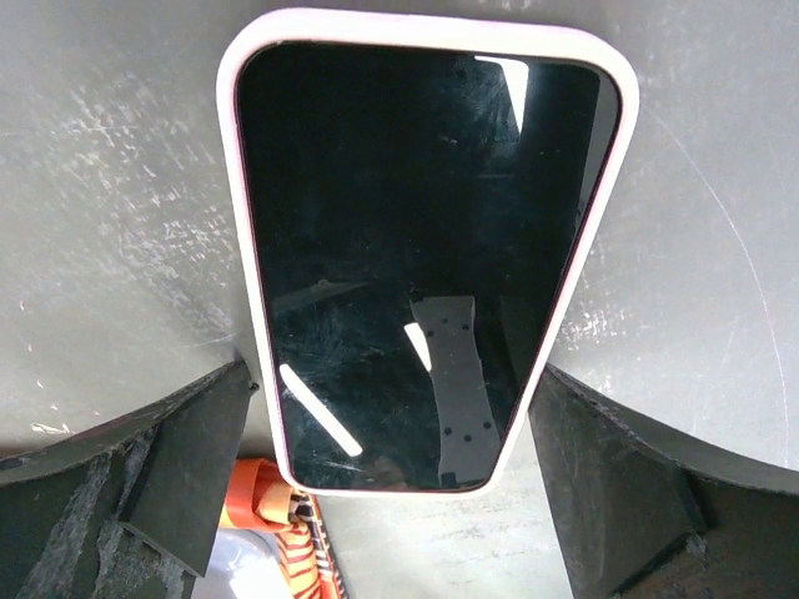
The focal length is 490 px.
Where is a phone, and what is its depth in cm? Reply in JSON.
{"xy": [422, 162], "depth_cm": 9.6}
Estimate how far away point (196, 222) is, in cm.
11.6
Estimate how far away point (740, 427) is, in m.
0.171
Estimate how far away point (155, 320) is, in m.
0.137
